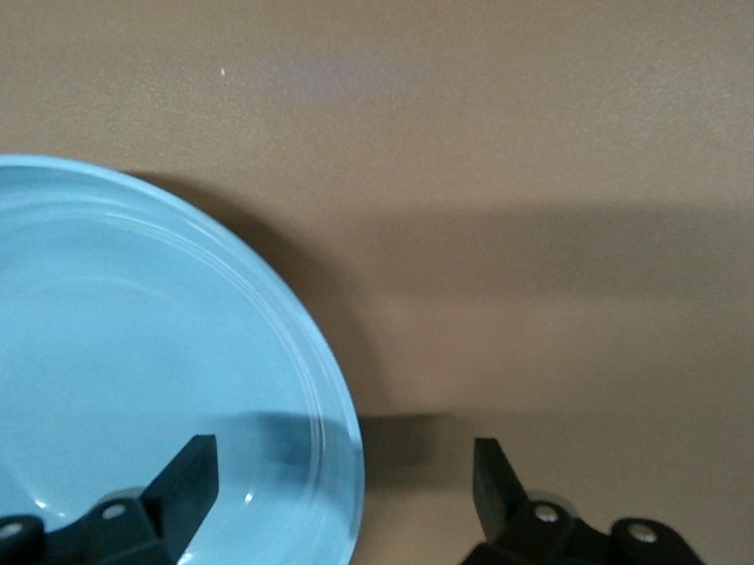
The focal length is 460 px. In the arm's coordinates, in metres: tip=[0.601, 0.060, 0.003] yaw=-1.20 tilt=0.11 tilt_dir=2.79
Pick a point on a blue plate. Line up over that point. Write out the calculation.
Blue plate: at (150, 332)
Going straight down, the gripper lands at: (349, 450)
Error right in the image ~ -0.070 m
Error up in the image ~ 0.043 m
Image right, in the arm's axes = (cos(yaw), sin(yaw)) = (cos(-1.20), sin(-1.20)) = (0.362, -0.932)
Image up, in the arm's axes = (-sin(yaw), cos(yaw)) = (0.932, 0.362)
Move = error right * image right + error up * image up = -0.070 * (0.362, -0.932) + 0.043 * (0.932, 0.362) = (0.015, 0.081) m
Target = tip + move = (0.601, 0.060) + (0.015, 0.081) = (0.616, 0.141) m
Length of the move = sqrt(0.015**2 + 0.081**2) = 0.082 m
Lined up before moving (within 0.02 m)? 0.082 >= 0.02, so no
